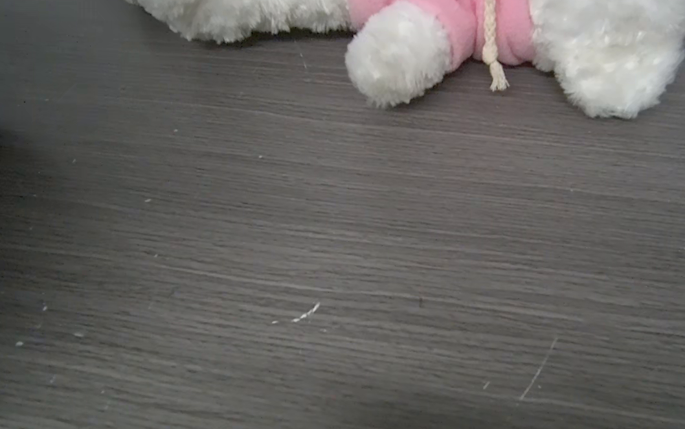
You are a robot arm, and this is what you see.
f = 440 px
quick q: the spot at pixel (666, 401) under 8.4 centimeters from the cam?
no
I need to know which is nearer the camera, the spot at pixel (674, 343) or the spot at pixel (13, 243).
spot at pixel (674, 343)
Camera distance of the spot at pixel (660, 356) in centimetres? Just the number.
14.1
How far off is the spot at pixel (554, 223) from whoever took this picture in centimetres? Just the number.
18.4
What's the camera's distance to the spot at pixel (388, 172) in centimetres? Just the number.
21.8
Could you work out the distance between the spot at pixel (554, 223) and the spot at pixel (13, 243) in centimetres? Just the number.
24.4
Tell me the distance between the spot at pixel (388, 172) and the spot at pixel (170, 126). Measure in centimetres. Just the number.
12.7
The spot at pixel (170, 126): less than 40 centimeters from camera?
yes
